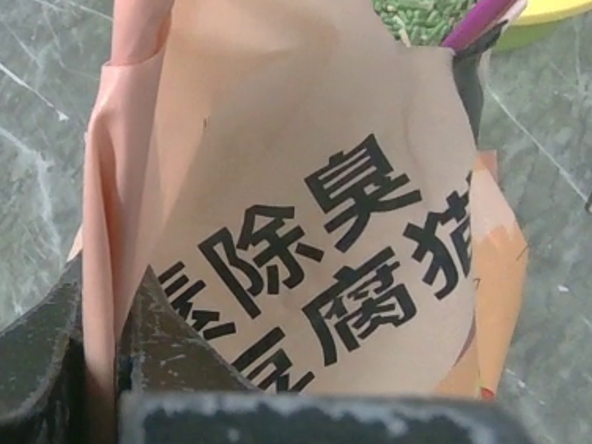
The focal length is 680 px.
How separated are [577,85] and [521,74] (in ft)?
0.09

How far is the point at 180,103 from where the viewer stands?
0.12m

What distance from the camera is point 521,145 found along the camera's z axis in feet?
1.26

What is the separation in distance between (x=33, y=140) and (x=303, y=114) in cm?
33.7

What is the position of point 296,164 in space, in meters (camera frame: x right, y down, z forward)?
(0.000, -0.012, 0.147)

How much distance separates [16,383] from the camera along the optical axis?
0.07m

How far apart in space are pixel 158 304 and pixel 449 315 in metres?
0.10

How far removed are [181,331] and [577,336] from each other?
0.29 m

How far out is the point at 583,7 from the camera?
0.32 meters

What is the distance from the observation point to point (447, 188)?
16.9cm

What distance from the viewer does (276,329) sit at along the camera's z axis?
0.16m

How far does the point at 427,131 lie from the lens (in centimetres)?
16.0

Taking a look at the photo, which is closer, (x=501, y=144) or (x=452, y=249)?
(x=452, y=249)

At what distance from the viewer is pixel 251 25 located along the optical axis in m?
0.13

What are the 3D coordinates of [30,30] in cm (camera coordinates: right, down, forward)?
(-19.2, -14.0, 46.2)

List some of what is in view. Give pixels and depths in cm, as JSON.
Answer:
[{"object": "pink bag", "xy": [298, 166], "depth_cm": 14.7}]

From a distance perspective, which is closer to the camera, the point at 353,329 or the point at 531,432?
the point at 353,329

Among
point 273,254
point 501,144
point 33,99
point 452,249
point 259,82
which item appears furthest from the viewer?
point 33,99
